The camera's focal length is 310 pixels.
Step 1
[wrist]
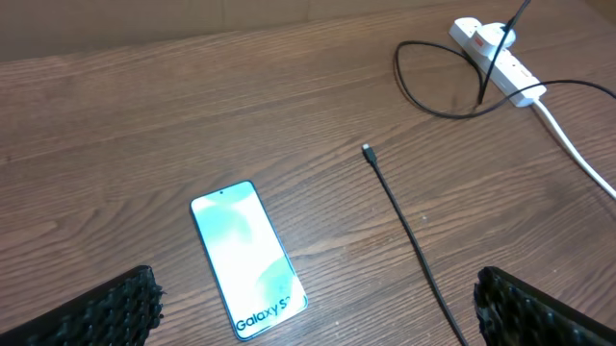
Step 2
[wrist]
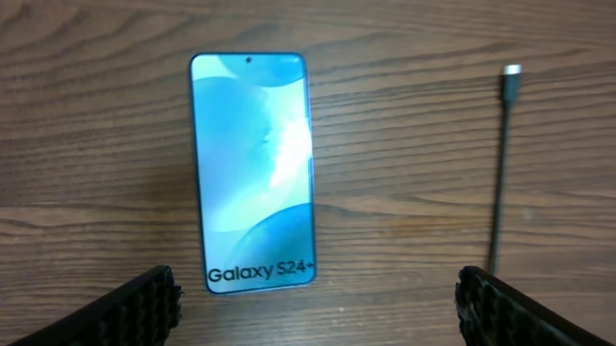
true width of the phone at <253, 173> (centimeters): 7.5
